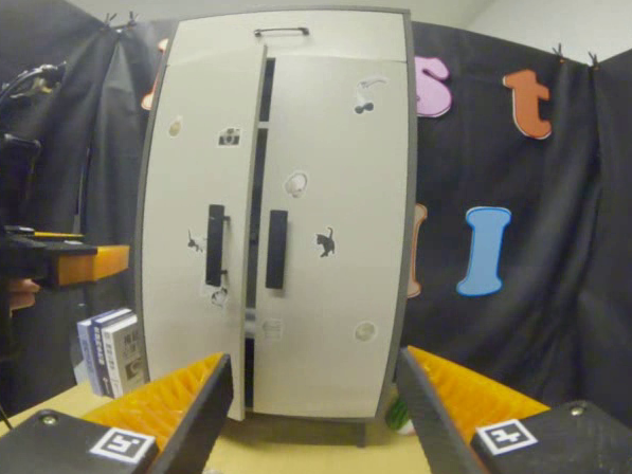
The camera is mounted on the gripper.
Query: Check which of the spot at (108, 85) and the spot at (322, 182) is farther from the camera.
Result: The spot at (108, 85)
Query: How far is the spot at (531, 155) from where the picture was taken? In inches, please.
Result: 37 in
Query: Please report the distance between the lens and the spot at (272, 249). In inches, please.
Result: 24 in
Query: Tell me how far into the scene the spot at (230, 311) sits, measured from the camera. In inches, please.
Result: 23 in
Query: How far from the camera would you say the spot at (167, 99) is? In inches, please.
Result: 24 in
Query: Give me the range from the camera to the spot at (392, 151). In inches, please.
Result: 23 in
